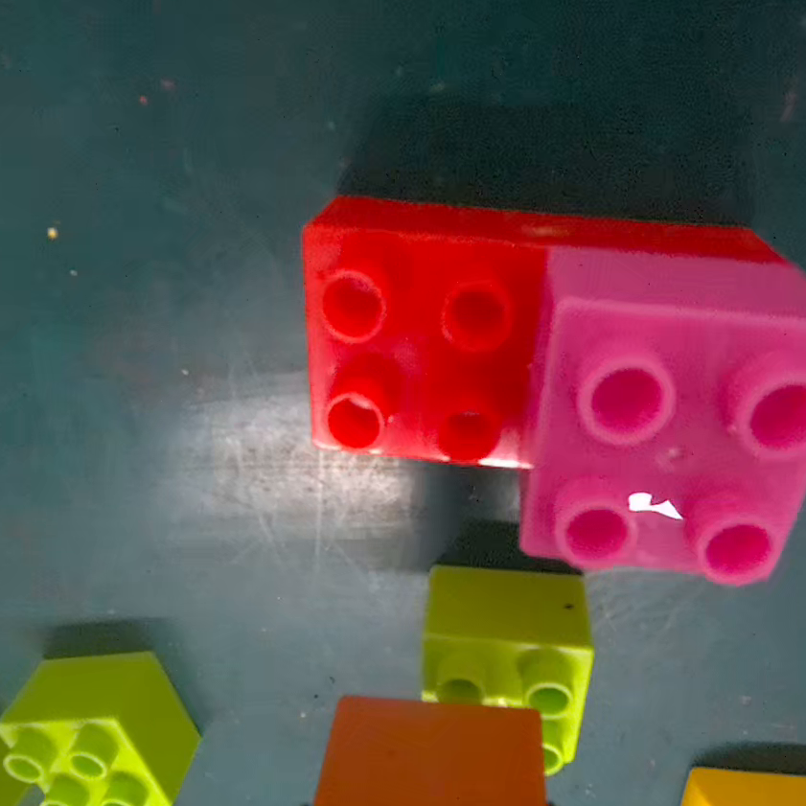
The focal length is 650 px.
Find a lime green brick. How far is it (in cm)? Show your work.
Pixel: (510, 651)
Edge pixels: (422, 664), (590, 677)
Span in the image = √((590 - 422)² + (677 - 664)²) = 169 px
True span ≈ 3.1 cm
Depth = focal length × true span / span in the image = 650 × 3.1 / 169 = 11.9 cm
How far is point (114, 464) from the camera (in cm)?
13.3
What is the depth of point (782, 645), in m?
0.138
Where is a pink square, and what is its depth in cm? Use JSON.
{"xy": [696, 363], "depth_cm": 6.9}
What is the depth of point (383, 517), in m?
0.132
